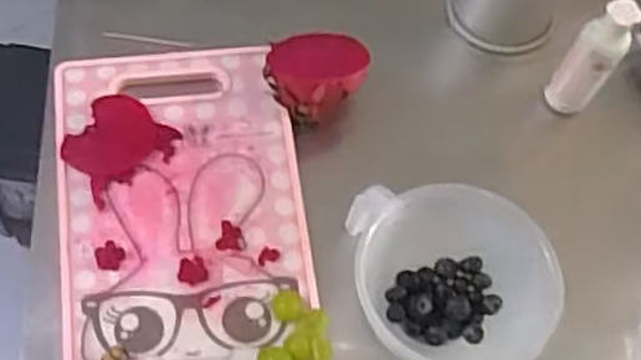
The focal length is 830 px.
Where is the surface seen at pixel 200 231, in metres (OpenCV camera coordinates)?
(-0.109, 0.047, 0.744)

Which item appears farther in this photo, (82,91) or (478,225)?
(82,91)

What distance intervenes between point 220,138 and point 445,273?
245mm

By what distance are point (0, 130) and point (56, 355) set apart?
2.171ft

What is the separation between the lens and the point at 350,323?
0.831 metres

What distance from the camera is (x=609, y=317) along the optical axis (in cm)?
78.6

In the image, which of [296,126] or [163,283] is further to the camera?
[296,126]

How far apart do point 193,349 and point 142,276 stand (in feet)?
0.268

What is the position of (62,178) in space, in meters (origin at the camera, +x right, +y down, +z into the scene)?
(-0.242, -0.002, 0.756)

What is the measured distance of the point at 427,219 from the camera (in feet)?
2.361

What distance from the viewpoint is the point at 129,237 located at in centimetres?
73.6

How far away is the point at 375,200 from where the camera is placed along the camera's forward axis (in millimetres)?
709

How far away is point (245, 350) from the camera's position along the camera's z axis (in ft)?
2.278

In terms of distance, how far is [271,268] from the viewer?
736mm

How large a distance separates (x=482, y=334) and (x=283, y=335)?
0.167m

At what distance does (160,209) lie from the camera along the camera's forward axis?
754mm

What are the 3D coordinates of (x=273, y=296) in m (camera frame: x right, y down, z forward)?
(-0.042, 0.102, 0.723)

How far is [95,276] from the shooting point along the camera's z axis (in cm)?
71.2

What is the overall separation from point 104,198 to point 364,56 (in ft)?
0.907
